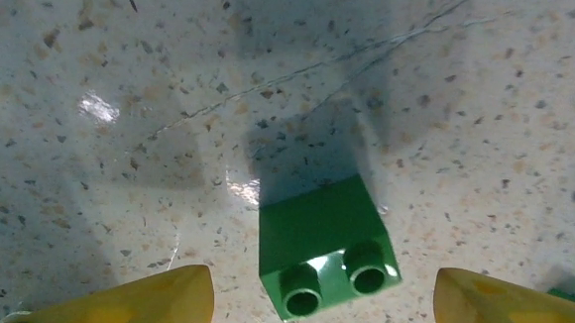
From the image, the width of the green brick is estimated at 31 mm.
